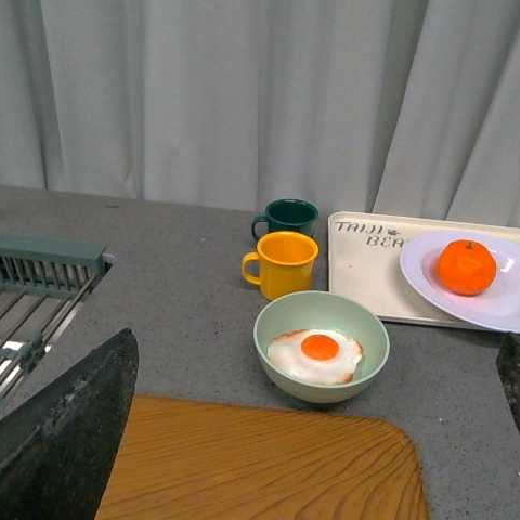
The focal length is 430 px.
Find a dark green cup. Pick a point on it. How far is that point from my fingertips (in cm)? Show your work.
Where the fingertips would meet: at (318, 345), depth ≈ 10.2 cm
Dark green cup: at (286, 213), depth ≈ 64.7 cm
Ahead = object depth - fingertip depth = 64.7 - 10.2 = 54.5 cm
Right of the fingertips ≈ 0.8 cm
Down from the fingertips ≈ -9.7 cm
Total distance = √(ahead² + right² + down²) = √(54.5² + 0.8² + (-9.7)²) = 55.4 cm
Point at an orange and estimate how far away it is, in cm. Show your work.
Location: (466, 265)
Opposite edges: (441, 254), (493, 281)
Span in the image = √((493 - 441)² + (281 - 254)²) = 59 px
True span ≈ 7.3 cm
Distance from the camera = focal length · true span / span in the image = 430 · 7.3 / 59 = 53.2 cm
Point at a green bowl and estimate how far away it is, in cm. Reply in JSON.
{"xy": [308, 309], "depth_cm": 48.4}
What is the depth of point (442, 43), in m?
0.581
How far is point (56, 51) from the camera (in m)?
0.642
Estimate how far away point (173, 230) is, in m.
0.702
